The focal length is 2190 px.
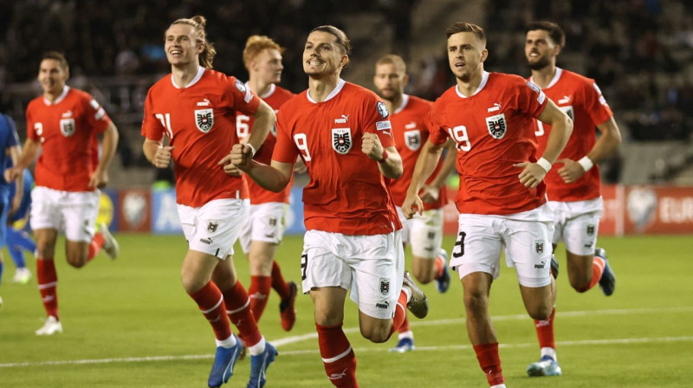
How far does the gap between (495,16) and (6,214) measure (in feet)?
122

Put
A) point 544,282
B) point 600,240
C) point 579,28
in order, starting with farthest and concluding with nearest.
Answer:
point 579,28, point 600,240, point 544,282

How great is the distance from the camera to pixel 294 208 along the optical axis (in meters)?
49.1

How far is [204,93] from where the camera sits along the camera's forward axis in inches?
623

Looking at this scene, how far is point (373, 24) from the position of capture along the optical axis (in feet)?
208

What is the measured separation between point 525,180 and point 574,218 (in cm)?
447

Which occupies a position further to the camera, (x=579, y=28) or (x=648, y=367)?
(x=579, y=28)

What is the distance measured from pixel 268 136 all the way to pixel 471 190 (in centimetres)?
498

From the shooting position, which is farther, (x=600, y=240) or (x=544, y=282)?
(x=600, y=240)

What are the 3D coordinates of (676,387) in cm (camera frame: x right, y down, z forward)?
(230, 135, 1523)

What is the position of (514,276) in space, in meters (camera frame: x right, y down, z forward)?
(2.52, 1.24, 32.75)

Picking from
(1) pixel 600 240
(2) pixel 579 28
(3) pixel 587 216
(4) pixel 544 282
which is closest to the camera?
(4) pixel 544 282

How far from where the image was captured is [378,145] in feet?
39.8

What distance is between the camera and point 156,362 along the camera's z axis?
58.7ft

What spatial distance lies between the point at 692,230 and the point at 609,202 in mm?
2106

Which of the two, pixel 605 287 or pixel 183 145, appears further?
pixel 605 287

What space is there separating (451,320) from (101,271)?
13.2 meters

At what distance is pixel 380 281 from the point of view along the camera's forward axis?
13289mm

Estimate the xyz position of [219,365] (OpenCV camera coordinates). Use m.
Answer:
(-0.88, 1.19, 15.23)

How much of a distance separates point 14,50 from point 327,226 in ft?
153

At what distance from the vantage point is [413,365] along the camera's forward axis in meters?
17.4

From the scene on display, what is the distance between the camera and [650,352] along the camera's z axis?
1848 centimetres

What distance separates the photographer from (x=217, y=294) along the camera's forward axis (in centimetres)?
1560
